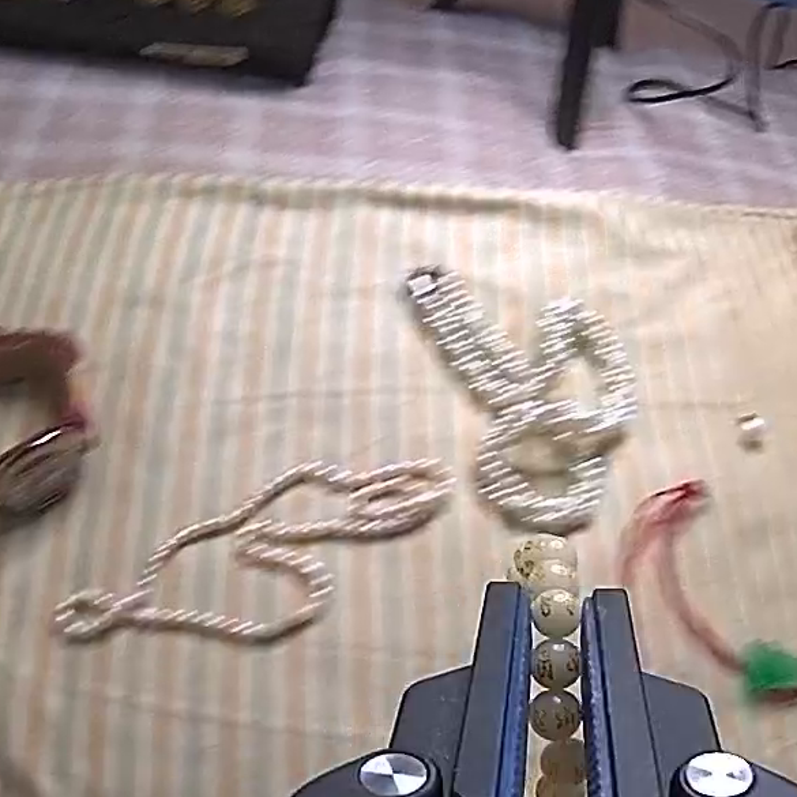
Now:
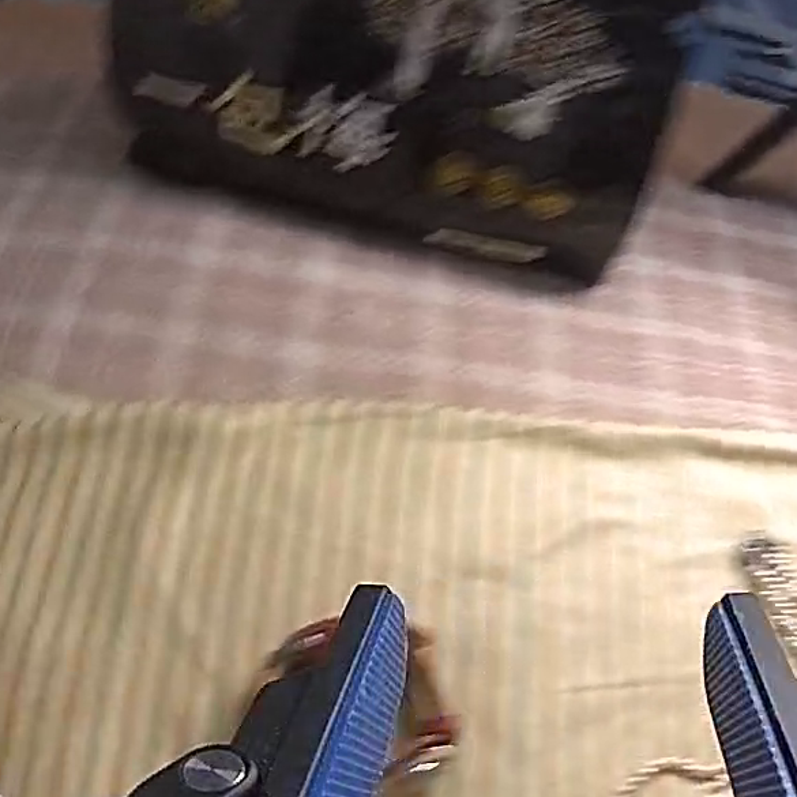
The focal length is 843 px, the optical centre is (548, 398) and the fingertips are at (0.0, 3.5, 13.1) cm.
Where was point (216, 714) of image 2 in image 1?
out of view
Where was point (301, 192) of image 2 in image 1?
[41, 31]
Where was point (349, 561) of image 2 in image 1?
[28, 299]
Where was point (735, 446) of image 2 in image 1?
[412, 195]
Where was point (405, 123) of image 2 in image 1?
out of view
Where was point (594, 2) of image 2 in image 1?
out of view
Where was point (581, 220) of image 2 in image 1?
[278, 21]
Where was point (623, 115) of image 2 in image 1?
out of view
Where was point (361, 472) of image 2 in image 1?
[53, 231]
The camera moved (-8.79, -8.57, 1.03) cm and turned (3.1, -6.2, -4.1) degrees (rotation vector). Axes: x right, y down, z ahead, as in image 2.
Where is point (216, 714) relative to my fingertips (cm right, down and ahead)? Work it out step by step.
Same point in image 1: out of view, so can't triangulate
Estimated depth ≈ 22.5 cm
Right of the camera ≈ -9.9 cm
Down from the camera ≈ 9.5 cm
From the fingertips = (right, down, depth) − fingertips = (-9.9, 9.5, 22.5) − (0.0, 3.5, 13.1) = (-9.9, 6.0, 9.4) cm
Is that point where the fingertips would close? no
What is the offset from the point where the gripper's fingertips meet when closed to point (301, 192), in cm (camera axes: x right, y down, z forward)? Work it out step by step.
Same point in image 1: (41, 31)
Lens distortion: too large to triangulate
Estimated depth ≈ 33.8 cm
Right of the camera ≈ -10.4 cm
Down from the camera ≈ -8.7 cm
From the fingertips = (right, down, depth) − fingertips = (-10.4, -8.7, 33.8) − (0.0, 3.5, 13.1) = (-10.4, -12.2, 20.7) cm
Is that point where the fingertips would close? no
